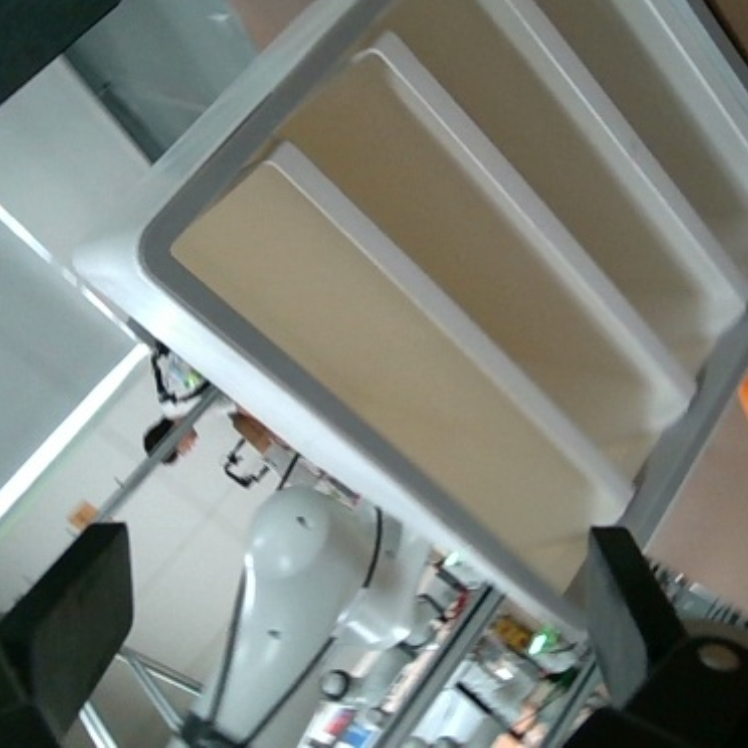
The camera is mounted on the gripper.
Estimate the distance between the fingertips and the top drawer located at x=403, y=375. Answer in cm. 17.4 centimetres.
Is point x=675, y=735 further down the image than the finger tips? Yes.
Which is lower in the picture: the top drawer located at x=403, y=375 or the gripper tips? The gripper tips.
